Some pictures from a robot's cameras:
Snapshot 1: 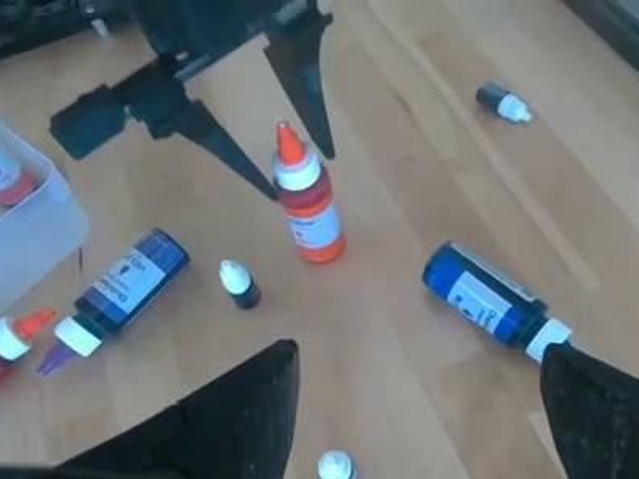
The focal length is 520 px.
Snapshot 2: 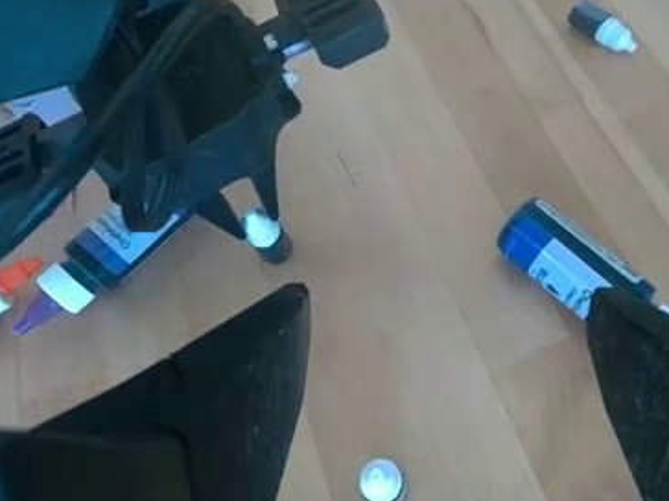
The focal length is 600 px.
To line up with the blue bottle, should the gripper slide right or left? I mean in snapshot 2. right
